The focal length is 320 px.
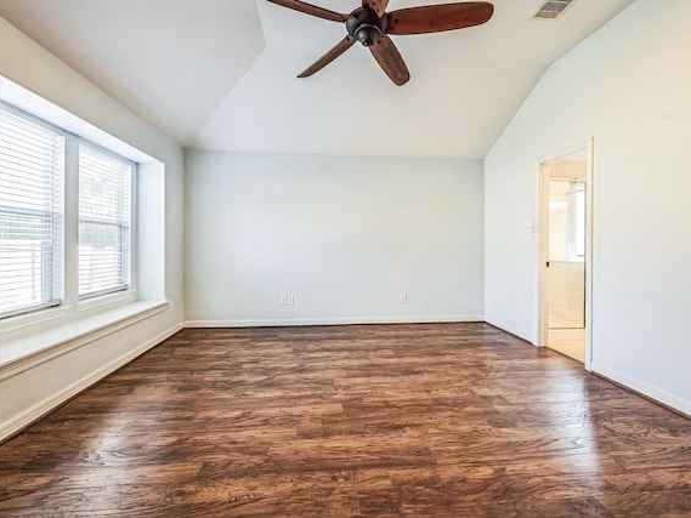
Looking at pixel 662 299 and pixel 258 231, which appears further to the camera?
pixel 258 231

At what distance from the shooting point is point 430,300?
454cm

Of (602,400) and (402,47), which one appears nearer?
(602,400)

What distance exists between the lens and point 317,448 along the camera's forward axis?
67.0 inches

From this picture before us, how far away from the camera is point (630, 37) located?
2.36 metres

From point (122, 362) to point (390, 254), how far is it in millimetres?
3238

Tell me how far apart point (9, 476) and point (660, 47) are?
14.9 feet

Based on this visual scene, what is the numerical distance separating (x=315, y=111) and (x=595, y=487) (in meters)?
3.81

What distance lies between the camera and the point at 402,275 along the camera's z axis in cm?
450

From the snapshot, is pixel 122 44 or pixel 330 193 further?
pixel 330 193

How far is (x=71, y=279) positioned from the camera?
8.81 feet

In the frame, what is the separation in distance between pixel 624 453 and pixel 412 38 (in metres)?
3.27

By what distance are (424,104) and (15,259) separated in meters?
3.88

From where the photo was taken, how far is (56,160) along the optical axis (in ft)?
8.33

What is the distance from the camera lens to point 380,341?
12.1 feet

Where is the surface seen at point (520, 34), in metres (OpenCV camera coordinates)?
(1.52, -1.95, 2.74)

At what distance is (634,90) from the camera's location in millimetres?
2335

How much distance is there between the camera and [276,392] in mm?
2387

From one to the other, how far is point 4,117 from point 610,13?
4.42m

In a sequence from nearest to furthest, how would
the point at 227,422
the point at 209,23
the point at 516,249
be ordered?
the point at 227,422 → the point at 209,23 → the point at 516,249

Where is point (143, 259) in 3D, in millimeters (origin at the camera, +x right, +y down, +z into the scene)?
(-2336, 0, 3744)

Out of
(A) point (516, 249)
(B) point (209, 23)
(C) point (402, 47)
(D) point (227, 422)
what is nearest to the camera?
(D) point (227, 422)

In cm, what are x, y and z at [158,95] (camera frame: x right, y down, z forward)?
(-169, -148, 292)
